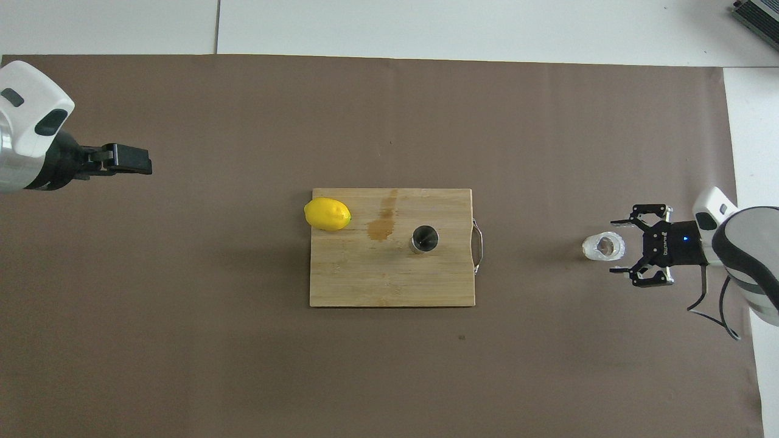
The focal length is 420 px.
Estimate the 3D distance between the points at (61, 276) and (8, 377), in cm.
21.3
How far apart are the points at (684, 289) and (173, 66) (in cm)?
119.6
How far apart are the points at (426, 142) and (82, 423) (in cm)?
88.9
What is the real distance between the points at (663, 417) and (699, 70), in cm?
75.1
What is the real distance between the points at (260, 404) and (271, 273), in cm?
25.7
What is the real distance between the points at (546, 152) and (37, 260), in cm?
108.9
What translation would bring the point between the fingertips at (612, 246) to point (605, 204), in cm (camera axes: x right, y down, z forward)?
2.5, -8.5, 7.3
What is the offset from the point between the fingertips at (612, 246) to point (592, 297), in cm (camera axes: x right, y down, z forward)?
-1.9, 10.7, 4.2
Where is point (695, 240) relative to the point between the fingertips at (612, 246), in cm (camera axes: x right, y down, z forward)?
5.2, -2.0, -15.1
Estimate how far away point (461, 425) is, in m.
0.824
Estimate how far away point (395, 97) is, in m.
0.924
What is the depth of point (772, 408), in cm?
83.3
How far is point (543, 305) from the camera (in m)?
0.859
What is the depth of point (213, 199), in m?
0.882
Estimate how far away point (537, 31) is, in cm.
95.1
